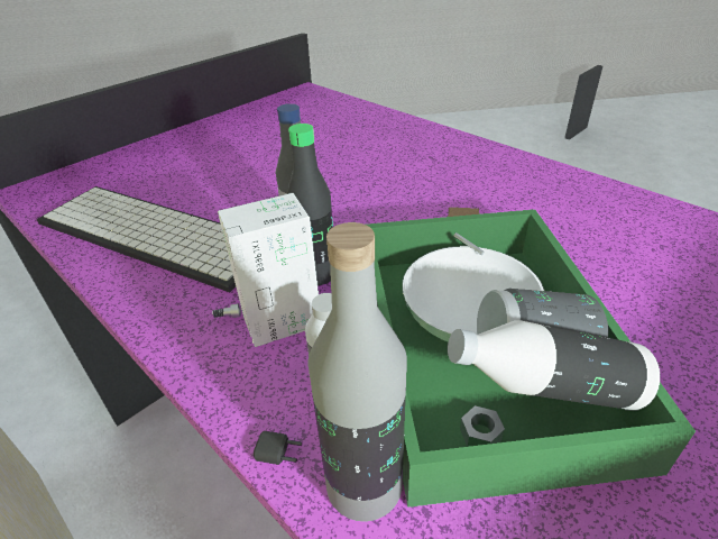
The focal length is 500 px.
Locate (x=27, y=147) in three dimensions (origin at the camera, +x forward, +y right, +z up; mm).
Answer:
(1014, -670, 246)

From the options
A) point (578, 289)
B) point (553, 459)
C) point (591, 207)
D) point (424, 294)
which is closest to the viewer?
point (553, 459)

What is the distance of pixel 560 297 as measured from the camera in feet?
1.74

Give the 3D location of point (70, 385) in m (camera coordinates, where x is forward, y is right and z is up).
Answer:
(1.612, -0.928, -0.373)

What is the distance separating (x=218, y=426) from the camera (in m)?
0.56

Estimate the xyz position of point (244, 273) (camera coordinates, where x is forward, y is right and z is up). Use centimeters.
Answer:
(57.7, -13.2, -0.5)

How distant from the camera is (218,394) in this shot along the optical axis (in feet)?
1.95

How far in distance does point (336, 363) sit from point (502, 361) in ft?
0.53

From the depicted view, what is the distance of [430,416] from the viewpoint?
21.93 inches

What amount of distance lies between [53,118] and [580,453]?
3.641 ft

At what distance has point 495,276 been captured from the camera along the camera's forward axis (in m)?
0.70

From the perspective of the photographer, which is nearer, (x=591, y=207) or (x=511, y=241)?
(x=511, y=241)

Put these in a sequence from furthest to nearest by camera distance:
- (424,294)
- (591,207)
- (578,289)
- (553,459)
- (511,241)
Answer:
1. (591,207)
2. (511,241)
3. (424,294)
4. (578,289)
5. (553,459)

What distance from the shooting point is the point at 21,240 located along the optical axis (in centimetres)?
108.0

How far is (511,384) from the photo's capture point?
0.44 meters

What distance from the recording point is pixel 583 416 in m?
0.55

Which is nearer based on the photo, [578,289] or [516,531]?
[516,531]

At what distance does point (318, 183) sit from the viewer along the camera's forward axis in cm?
65.3

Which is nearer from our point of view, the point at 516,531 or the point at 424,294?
the point at 516,531

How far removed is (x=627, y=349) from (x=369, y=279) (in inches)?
11.60

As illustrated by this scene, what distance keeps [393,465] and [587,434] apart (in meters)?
0.18

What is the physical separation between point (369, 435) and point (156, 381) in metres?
0.36

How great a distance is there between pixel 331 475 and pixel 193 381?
0.25m
